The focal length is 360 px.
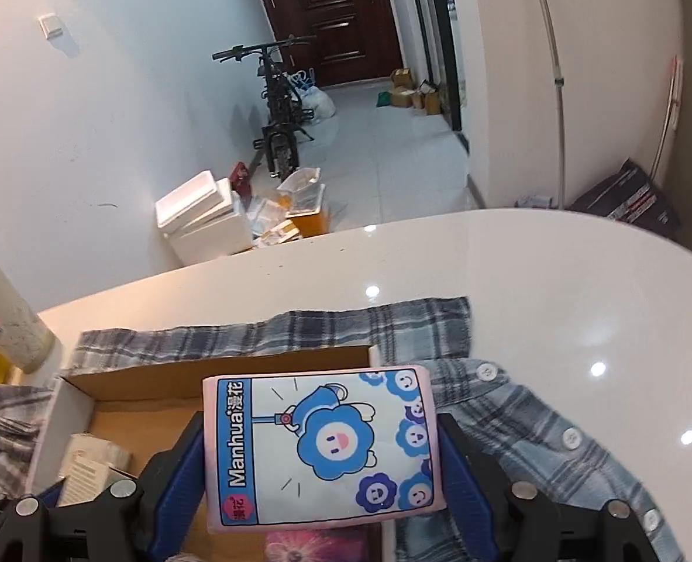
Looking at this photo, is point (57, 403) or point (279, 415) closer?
point (279, 415)

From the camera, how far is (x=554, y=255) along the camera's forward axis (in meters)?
0.269

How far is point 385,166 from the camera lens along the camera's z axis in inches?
77.92

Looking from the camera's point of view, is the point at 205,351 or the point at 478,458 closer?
the point at 478,458

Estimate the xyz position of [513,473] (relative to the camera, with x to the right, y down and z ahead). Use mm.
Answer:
(79, 85, 134)

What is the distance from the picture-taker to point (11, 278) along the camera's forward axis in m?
0.587

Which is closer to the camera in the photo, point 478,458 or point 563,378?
point 478,458

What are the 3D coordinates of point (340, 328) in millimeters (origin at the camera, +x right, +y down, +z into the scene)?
(-4, 33, 253)

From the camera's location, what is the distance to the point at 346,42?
312.1 cm

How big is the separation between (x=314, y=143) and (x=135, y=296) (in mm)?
2309

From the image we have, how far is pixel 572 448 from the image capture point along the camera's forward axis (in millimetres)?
156

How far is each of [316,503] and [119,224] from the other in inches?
48.03

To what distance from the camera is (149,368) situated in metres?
0.196

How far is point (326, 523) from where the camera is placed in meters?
0.084

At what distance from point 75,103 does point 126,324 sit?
1.008 meters

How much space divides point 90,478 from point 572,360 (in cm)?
31.7

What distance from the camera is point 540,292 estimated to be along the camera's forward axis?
0.805 ft

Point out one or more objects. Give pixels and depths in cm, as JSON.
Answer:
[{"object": "tissue pack", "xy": [322, 448], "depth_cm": 9.5}]
